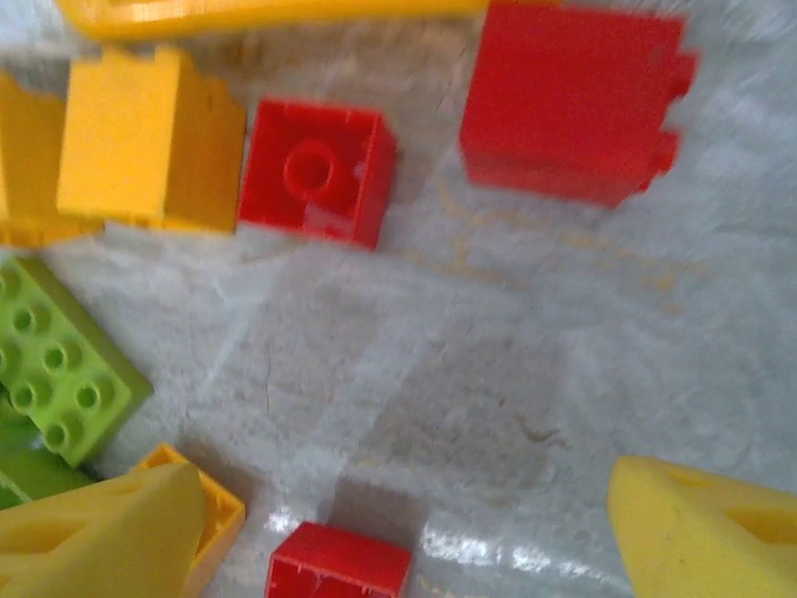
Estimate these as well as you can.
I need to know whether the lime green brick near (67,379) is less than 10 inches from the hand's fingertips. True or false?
true
